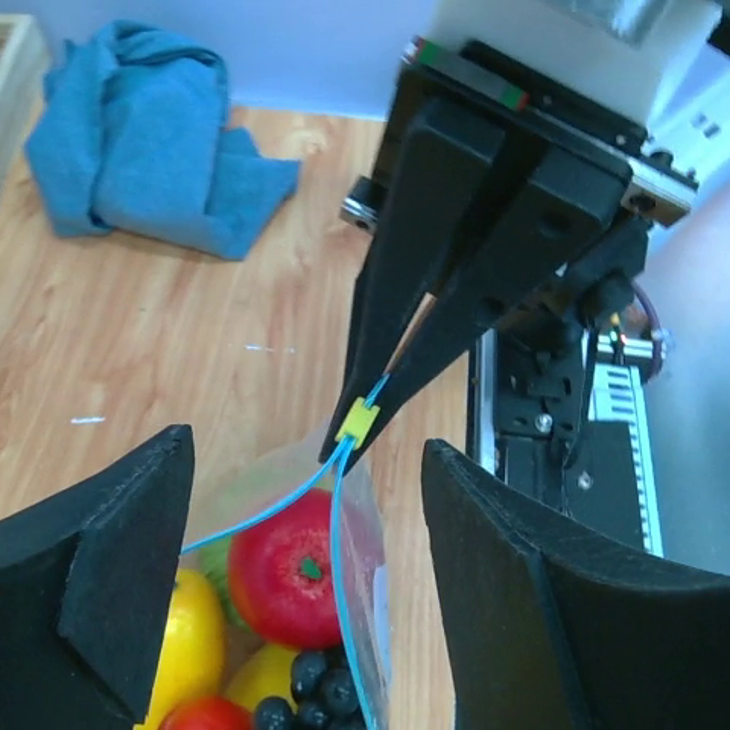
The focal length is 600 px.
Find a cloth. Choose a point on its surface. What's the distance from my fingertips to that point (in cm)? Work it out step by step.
Where the fingertips would meet: pixel (304, 444), depth ≈ 14.9 cm
Cloth: pixel (131, 151), depth ≈ 50.8 cm
Forward = object depth − fingertip depth = 50.8 − 14.9 = 35.9 cm
Right of the fingertips ≈ -15.0 cm
Down from the fingertips ≈ -20.7 cm
Total distance = √(forward² + right² + down²) = √(35.9² + (-15.0)² + (-20.7)²) = 44.1 cm
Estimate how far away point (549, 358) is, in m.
0.471
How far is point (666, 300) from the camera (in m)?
0.517
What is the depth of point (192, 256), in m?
0.540
